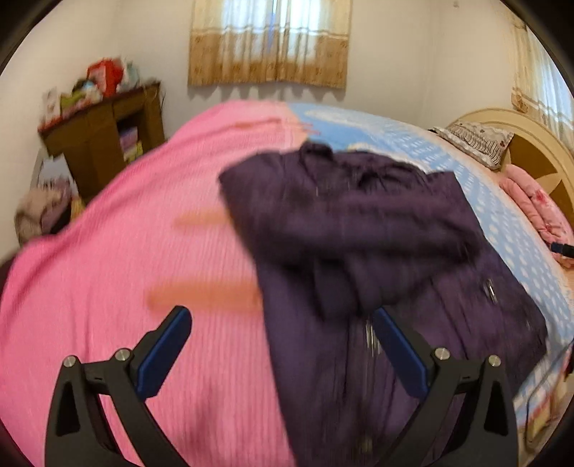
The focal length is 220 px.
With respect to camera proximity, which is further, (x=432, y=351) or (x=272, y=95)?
(x=272, y=95)

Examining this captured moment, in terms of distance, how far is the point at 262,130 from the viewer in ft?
1.905

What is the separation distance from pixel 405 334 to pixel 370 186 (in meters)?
0.333

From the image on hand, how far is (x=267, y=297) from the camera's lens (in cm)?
19.9

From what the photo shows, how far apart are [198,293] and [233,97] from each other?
2044 millimetres

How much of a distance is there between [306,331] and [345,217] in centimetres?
11.6

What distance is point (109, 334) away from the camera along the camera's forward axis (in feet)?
0.496

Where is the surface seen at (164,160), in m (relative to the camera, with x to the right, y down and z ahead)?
(-0.249, -0.182, 0.400)

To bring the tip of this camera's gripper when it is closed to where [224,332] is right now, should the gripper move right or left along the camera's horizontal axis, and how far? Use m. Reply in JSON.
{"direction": "left", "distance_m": 0.050}

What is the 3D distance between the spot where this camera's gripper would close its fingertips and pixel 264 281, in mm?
81

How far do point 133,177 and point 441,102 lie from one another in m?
2.452

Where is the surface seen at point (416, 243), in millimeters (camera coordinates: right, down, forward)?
(144, -2, 202)

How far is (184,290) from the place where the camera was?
0.206 metres

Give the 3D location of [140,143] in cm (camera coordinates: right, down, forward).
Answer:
(-120.0, -87.6, 147.0)

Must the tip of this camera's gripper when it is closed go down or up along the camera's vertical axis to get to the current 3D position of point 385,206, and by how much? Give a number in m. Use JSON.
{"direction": "up", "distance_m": 0.077}

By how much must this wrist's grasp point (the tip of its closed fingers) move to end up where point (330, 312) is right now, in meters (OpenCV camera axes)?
(0.045, 0.025, 0.055)

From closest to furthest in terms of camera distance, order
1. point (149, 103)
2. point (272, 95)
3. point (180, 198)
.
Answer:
1. point (180, 198)
2. point (149, 103)
3. point (272, 95)

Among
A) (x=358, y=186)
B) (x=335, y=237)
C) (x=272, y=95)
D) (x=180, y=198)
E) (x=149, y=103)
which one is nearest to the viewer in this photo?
(x=335, y=237)

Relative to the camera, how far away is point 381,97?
163.2 cm

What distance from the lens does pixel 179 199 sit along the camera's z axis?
0.984 ft

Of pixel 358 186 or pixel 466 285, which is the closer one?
pixel 466 285

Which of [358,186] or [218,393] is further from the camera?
[358,186]

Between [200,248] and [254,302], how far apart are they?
9.3 centimetres

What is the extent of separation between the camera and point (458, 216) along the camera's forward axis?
226mm

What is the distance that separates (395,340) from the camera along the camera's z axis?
80 millimetres

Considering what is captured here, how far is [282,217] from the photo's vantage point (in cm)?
22.3

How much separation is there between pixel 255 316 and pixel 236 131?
0.537 metres
